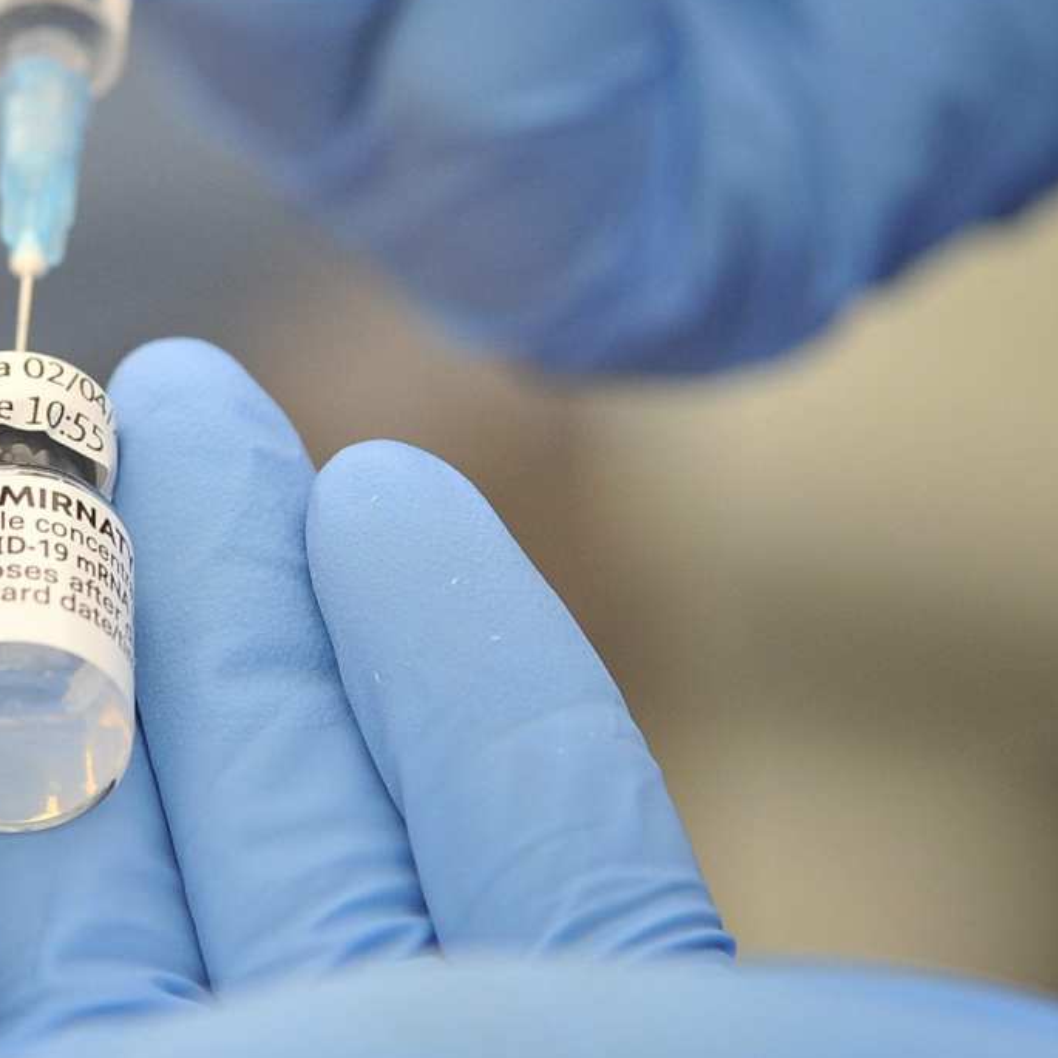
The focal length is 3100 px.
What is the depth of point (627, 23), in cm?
22.6
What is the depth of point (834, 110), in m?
0.234
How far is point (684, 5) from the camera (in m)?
0.235
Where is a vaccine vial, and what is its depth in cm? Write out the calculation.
Position in the image: (14, 596)
Opposite edges: (14, 352), (14, 831)
Span in pixels = 831 − 352 = 479 px
Physical span ≈ 3.4 cm
Distance from the camera = focal length × physical span ÷ span in pixels = 3100 × 3.4 ÷ 479 = 22.0 cm
